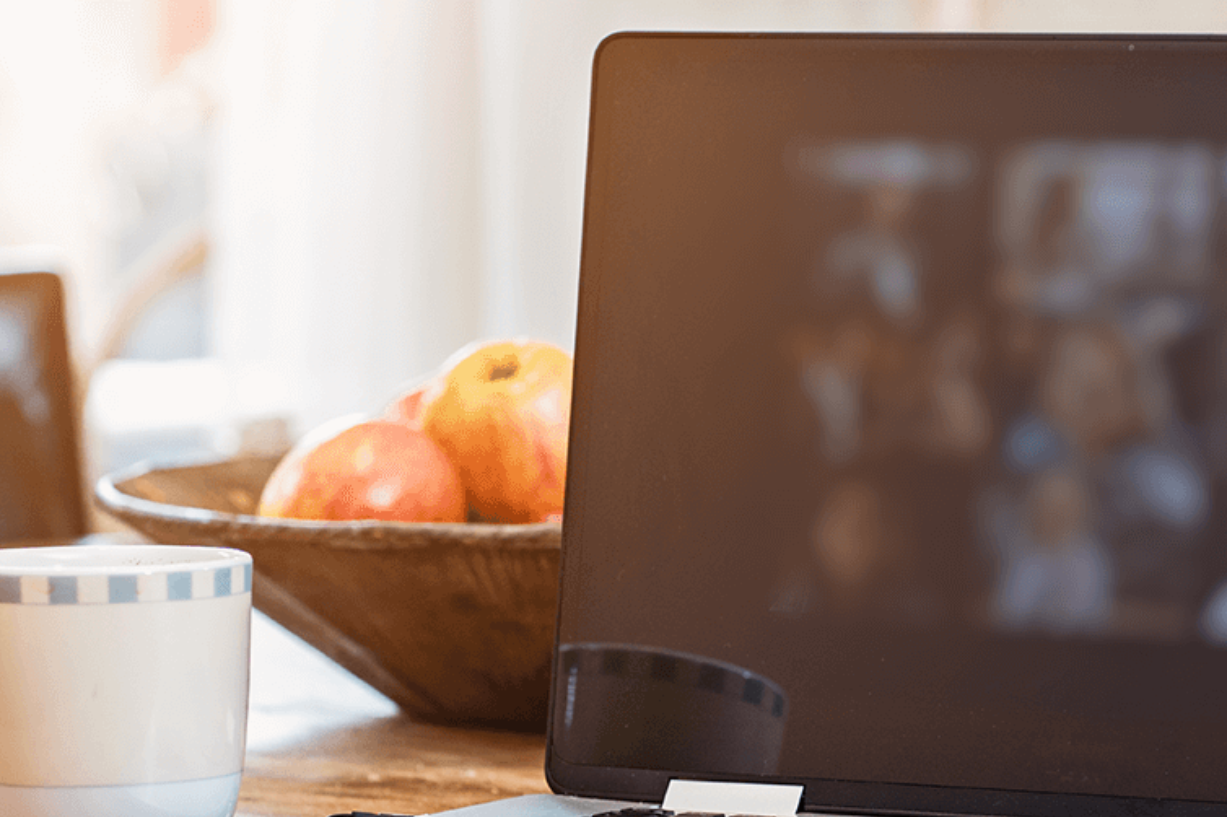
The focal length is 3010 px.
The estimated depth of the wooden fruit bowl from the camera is 101.3 centimeters.
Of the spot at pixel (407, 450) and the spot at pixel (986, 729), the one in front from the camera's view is the spot at pixel (986, 729).
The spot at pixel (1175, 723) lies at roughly 87.2 centimeters from the camera.
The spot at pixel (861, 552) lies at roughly 89.7 centimeters from the camera.
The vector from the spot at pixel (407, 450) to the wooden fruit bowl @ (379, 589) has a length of 6.8 centimeters.
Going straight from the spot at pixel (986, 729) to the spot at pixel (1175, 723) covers 5.6 centimeters.
